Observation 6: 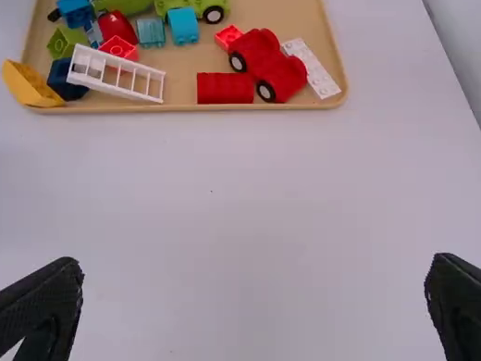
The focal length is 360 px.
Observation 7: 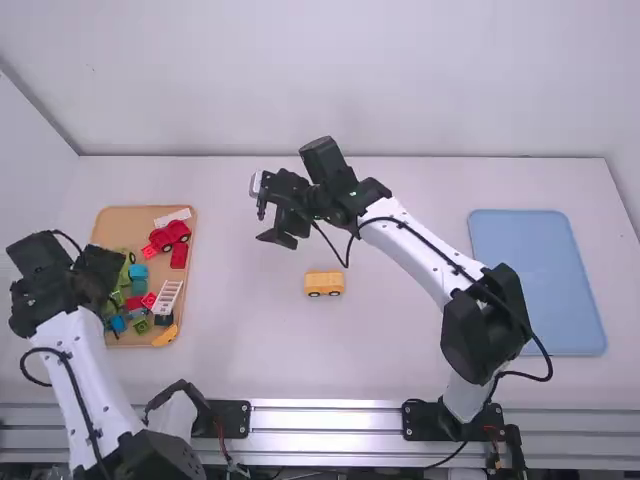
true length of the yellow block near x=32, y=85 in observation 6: 0.063m
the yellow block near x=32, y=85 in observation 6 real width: 0.034m
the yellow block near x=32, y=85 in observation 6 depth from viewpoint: 0.355m
